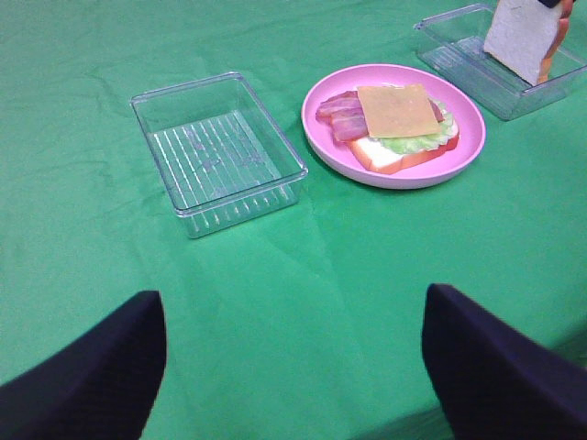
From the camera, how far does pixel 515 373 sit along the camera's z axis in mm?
77

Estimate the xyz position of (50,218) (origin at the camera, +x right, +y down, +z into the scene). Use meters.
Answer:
(-0.240, 0.019, 0.456)

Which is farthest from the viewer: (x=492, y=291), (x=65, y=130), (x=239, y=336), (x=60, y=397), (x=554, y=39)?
(x=554, y=39)

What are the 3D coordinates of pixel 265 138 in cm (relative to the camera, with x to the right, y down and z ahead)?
(-3.1, -7.2, 53.2)

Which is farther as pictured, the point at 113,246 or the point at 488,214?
the point at 488,214

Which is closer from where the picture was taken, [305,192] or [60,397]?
[60,397]

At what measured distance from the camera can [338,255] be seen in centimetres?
43.4

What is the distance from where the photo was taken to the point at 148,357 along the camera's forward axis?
4.19 inches

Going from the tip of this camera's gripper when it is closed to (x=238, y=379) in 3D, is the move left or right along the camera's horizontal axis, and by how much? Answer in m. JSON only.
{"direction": "left", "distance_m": 0.041}

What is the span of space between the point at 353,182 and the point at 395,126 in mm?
84

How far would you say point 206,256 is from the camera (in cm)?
42.9

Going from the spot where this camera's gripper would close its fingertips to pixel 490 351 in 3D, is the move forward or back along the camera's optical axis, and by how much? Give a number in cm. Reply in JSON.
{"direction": "back", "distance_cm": 3.4}

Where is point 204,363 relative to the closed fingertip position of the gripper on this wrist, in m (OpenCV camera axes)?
(-0.069, 0.098, 0.241)

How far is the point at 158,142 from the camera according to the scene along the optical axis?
0.534 metres

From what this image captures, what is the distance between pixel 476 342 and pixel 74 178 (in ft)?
1.599

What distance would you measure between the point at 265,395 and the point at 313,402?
37mm

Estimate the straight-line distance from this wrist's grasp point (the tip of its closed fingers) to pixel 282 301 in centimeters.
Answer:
28.5

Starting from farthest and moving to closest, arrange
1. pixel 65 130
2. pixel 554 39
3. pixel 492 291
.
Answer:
1. pixel 554 39
2. pixel 65 130
3. pixel 492 291

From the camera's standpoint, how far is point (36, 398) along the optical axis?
0.233 ft

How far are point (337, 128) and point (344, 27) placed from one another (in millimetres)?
283

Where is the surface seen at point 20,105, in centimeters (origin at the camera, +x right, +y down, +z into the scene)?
(-34.0, -11.8, 57.4)

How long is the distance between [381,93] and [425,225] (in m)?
0.183

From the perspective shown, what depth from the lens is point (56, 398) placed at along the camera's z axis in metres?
0.071

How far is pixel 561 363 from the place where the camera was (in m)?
0.081

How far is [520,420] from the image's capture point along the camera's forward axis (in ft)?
0.249

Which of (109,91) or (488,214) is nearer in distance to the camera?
(488,214)

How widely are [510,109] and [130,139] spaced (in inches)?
18.26
